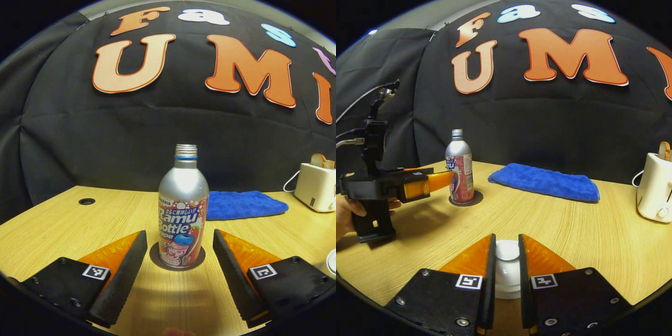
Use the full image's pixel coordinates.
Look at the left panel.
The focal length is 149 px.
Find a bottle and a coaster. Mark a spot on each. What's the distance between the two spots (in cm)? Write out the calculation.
Bottle: pixel (182, 214), depth ≈ 15.7 cm
Coaster: pixel (157, 260), depth ≈ 19.4 cm
Gap across the image ≈ 10.8 cm
Depth gap = 19.4 − 15.7 = 3.7 cm
Distance = √(gap across the image² + depth gap²) = √(10.8² + 3.7²) = 11.4 cm
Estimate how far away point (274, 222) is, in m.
0.30
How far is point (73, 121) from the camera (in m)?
0.43
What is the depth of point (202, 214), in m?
0.17
